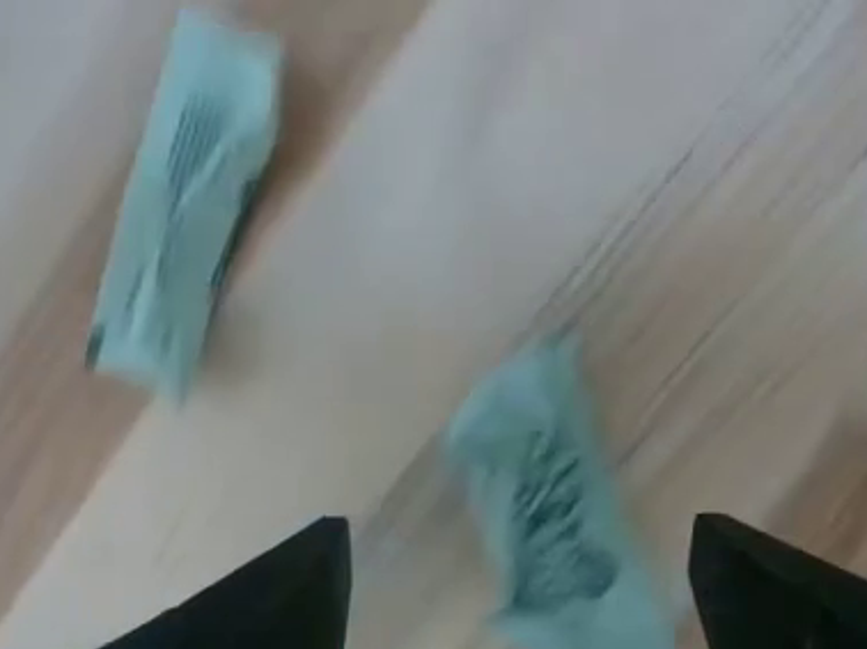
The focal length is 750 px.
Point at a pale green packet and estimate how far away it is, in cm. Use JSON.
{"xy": [207, 145], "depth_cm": 12.1}
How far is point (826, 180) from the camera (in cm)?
11.0
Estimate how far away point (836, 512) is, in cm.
11.9
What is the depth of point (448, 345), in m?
0.12
